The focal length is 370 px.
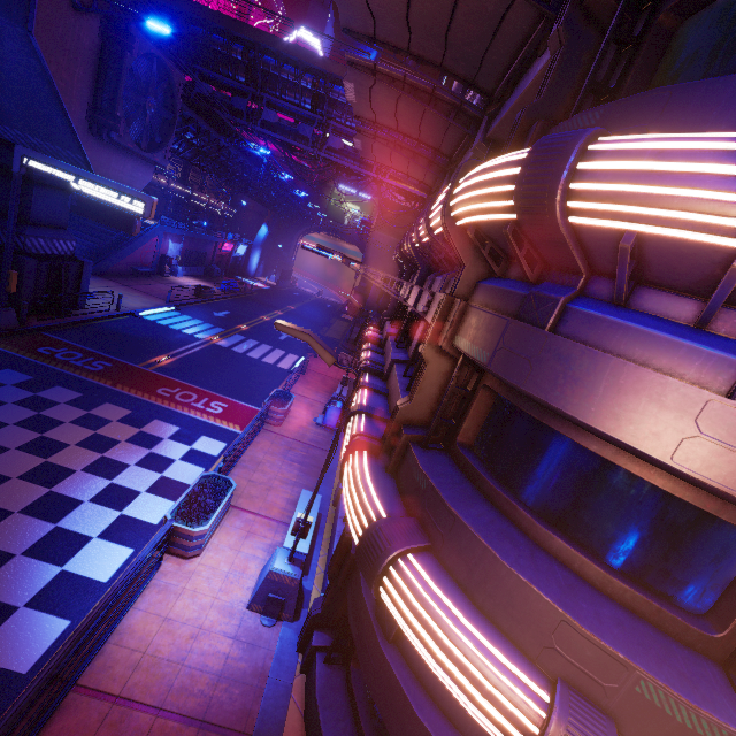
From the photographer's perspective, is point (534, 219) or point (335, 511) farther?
point (335, 511)

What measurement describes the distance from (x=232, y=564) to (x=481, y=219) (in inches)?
363

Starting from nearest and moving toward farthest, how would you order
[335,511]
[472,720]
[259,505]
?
[472,720], [259,505], [335,511]

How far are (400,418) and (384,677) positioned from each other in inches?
140

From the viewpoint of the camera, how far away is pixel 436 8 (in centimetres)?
712

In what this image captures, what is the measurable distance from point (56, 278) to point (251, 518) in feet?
55.4

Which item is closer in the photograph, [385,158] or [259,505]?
[259,505]

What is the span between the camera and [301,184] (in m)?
60.3

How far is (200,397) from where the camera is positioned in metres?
16.5

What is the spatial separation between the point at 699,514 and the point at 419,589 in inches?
111

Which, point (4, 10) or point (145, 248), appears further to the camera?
point (145, 248)

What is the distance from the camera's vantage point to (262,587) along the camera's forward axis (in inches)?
314

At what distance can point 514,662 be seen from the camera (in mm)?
3545

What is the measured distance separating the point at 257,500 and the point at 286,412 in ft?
18.9

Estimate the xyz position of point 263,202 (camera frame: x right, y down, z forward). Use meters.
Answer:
(-12.59, -19.97, 44.53)

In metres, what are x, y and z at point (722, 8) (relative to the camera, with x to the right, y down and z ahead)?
(3.61, -3.66, 3.75)

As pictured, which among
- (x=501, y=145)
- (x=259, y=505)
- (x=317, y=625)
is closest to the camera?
(x=317, y=625)

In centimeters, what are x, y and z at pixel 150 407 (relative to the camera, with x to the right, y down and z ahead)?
(-846, 154, 1429)

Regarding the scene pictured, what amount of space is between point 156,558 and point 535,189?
1005 centimetres

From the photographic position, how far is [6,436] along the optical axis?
10367 mm

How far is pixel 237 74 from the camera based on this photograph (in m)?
26.3

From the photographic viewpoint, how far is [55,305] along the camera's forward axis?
18.8m

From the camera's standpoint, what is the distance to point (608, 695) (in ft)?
10.7
